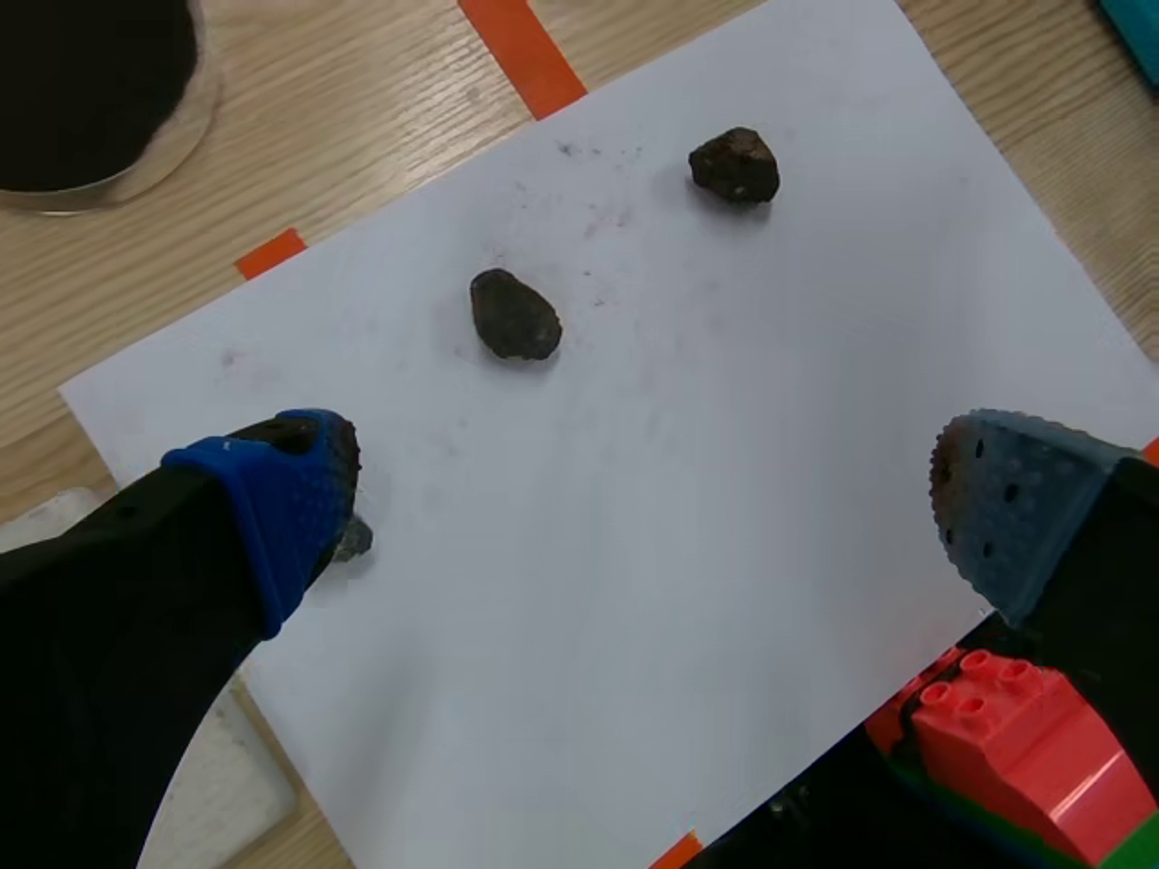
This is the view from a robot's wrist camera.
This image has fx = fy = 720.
Measured across, the smaller dark stone at pixel (517, 321) comes to 20 mm.
The real-world distance between the smaller dark stone at pixel (517, 321) and the white paper sheet at pixel (658, 569) is approximately 83 mm.
At its longest, the smaller dark stone at pixel (517, 321) measures roughly 29 mm.
